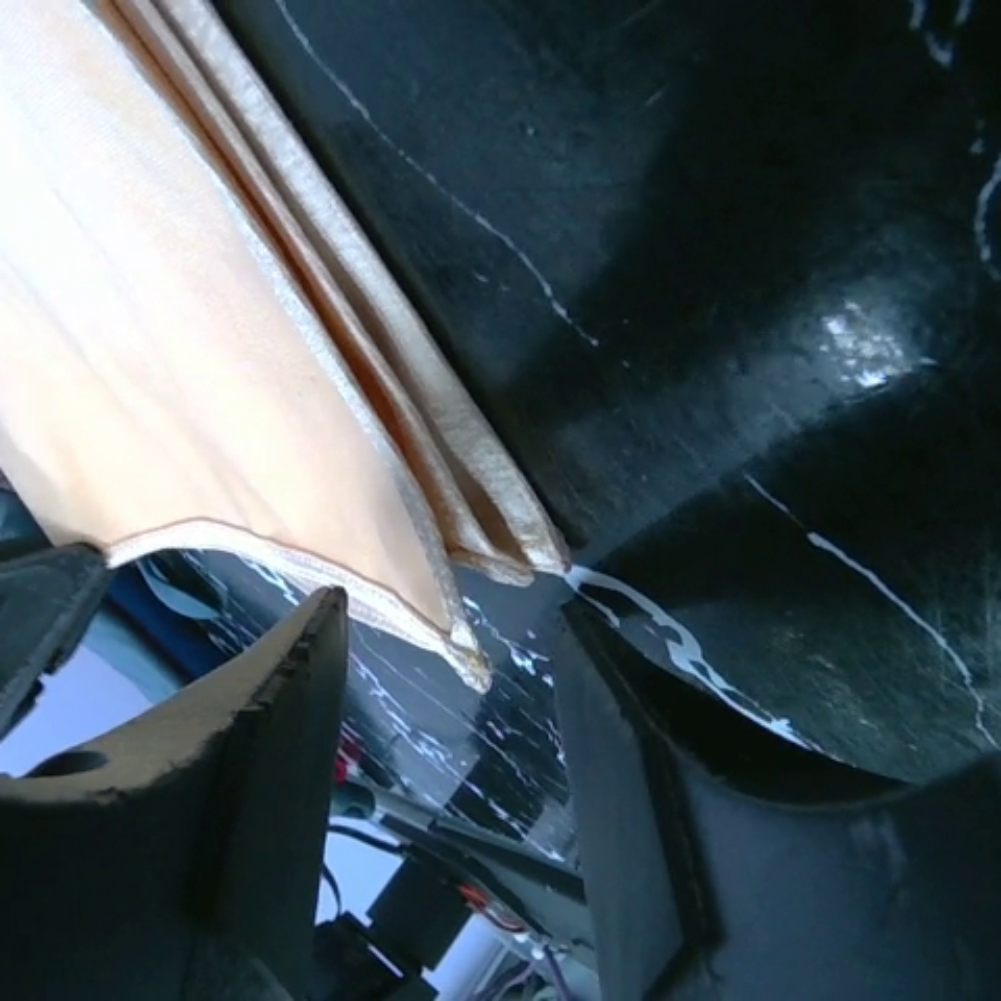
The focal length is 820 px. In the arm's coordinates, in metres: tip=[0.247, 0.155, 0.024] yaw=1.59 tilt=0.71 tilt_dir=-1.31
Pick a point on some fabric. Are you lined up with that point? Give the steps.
Fabric: pixel (65, 197)
Where the gripper would land if lowered vertically: (456, 600)
Gap right in the image ≈ -0.101 m
Gap up in the image ≈ 0.036 m
Image right, in the arm's axes = (cos(yaw), sin(yaw)) = (cos(1.59), sin(1.59)) = (-0.019, 1.000)
Image up, in the arm's axes = (-sin(yaw), cos(yaw)) = (-1.000, -0.019)
Move = gap right × image right + gap up × image up = -0.101 × (-0.019, 1.000) + 0.036 × (-1.000, -0.019) = (-0.034, -0.102) m
Goal = tip + move = (0.247, 0.155) + (-0.034, -0.102) = (0.213, 0.053) m
Distance to move = √((-0.034)² + (-0.102)²) = 0.108 m
Lined up (within 0.02 m)? 0.108 ≥ 0.02, so no
